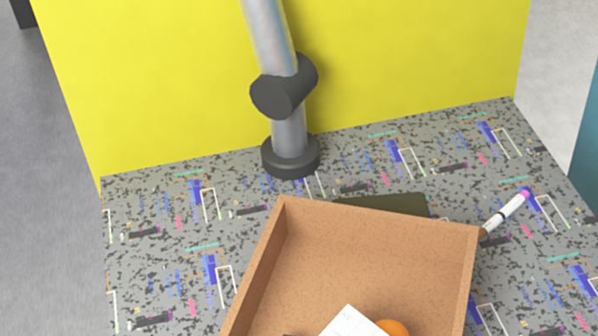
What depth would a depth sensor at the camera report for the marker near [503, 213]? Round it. about 115 cm
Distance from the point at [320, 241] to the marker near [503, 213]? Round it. about 29 cm
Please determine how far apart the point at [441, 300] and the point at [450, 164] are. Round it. about 29 cm
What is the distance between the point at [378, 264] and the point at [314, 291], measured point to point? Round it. about 11 cm
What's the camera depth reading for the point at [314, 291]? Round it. about 108 cm
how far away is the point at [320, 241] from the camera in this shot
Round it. about 115 cm
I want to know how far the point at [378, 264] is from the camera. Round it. about 111 cm
